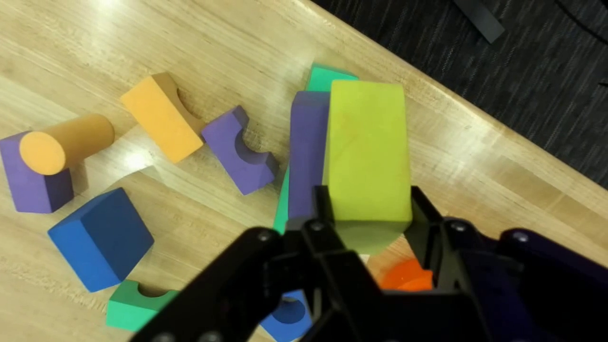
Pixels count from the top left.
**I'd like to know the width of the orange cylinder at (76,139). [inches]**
1.5 in

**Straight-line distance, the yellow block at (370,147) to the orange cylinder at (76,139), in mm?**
276 mm

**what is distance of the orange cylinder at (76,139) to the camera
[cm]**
30.9 cm

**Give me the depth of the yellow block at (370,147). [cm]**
16.3 cm

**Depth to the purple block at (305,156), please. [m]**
0.204 m

